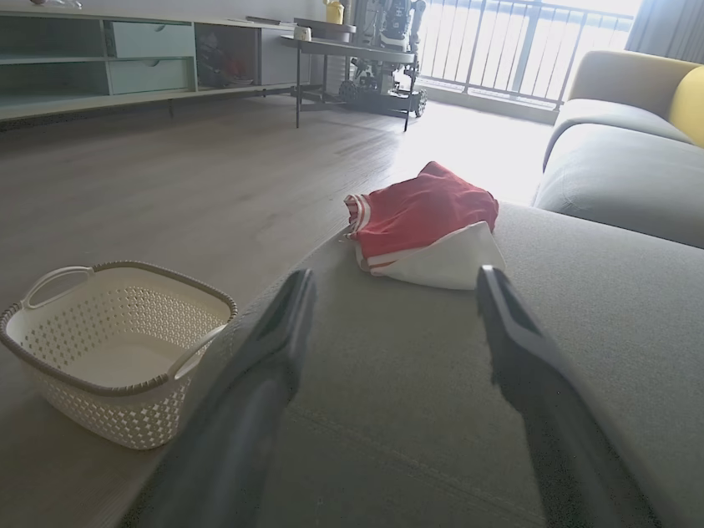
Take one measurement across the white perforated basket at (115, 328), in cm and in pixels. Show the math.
Physical span ≈ 25.9 cm
Edge pixels: (64, 413), (154, 266)
Span in pixels = sqrt((154 - 64)^2 + (413 - 266)^2) = 172 px
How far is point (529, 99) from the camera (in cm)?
396.8
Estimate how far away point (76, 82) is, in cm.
175.0
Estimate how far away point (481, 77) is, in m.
4.079
